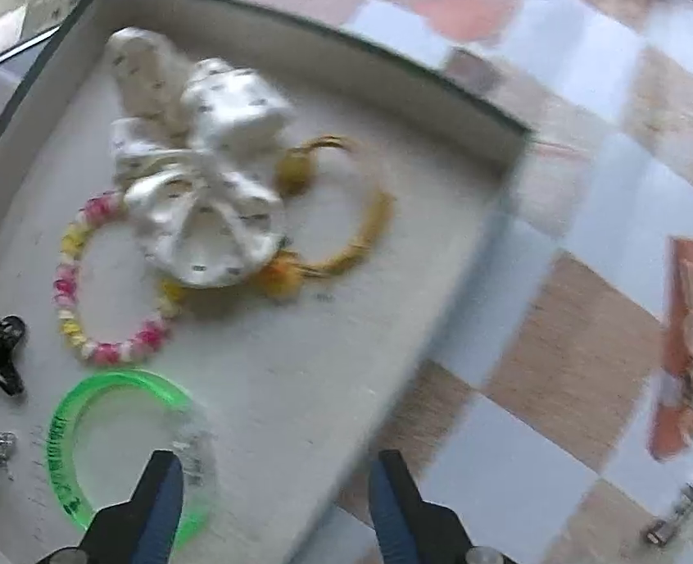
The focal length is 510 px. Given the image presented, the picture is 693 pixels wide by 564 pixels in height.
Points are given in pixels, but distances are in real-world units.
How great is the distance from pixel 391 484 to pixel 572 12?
0.234m

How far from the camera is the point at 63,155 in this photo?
0.215 metres

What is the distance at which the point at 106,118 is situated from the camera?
216 mm

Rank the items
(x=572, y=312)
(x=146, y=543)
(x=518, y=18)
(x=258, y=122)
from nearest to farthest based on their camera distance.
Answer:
(x=146, y=543) → (x=258, y=122) → (x=572, y=312) → (x=518, y=18)

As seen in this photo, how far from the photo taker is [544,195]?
0.195 meters

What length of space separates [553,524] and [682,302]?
0.351 feet

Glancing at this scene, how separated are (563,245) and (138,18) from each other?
0.726 ft

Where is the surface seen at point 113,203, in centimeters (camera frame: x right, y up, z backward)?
(-9.9, 3.6, -19.9)

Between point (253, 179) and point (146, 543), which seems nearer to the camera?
point (146, 543)

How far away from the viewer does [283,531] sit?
179 mm

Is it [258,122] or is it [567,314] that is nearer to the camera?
[258,122]

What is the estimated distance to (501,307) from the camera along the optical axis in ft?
0.622

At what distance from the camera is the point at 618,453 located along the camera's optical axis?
175 mm

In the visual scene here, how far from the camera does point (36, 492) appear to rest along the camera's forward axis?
188mm

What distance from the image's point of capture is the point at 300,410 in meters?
0.185

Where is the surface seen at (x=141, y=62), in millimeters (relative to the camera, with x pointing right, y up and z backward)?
(-73, 84, -165)

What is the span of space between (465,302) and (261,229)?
0.267 ft
